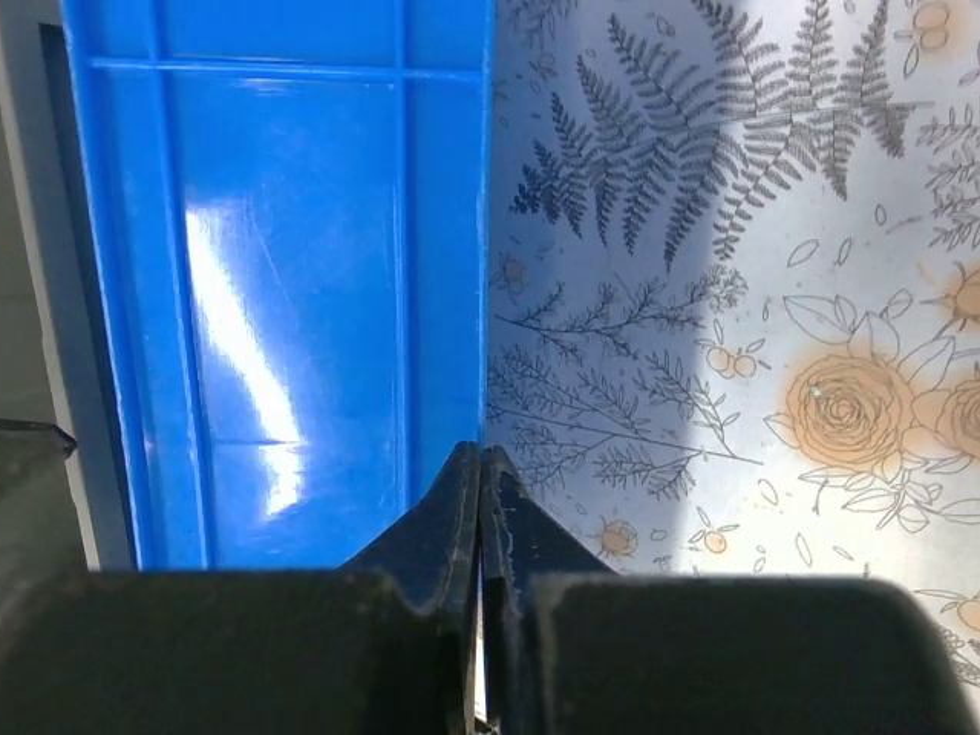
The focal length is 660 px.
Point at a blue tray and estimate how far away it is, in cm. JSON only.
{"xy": [282, 118], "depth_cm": 14.6}
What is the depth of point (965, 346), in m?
0.20
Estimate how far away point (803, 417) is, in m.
0.24
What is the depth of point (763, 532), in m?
0.26
